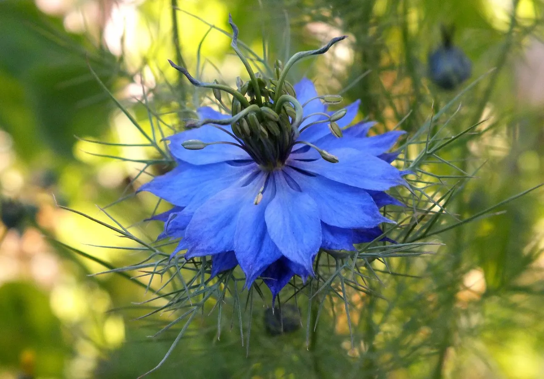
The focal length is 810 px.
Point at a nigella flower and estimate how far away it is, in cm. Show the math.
Location: (275, 178)
Opposite edges: (143, 189), (395, 154)
Size in pixels = √((395 - 143)² + (189 - 154)²) = 254 px
Actual size ≈ 4.2 cm
Depth = focal length × actual size / size in pixels = 810 × 4.2 / 254 = 13.4 cm
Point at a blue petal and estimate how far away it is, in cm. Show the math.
Location: (354, 169)
Opposite edges: (289, 159), (403, 179)
Size in pixels = √((403 - 289)² + (179 - 159)²) = 116 px
Actual size ≈ 1.9 cm
Depth = focal length × actual size / size in pixels = 810 × 1.9 / 116 = 13.3 cm
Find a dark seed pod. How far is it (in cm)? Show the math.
Location: (449, 63)
Opposite edges: (444, 27), (451, 89)
Size in pixels = √((451 - 444)² + (89 - 27)²) = 62 px
Actual size ≈ 1.4 cm
Depth = focal length × actual size / size in pixels = 810 × 1.4 / 62 = 18.3 cm
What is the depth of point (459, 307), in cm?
20.2
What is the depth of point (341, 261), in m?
0.133
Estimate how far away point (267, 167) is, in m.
0.140
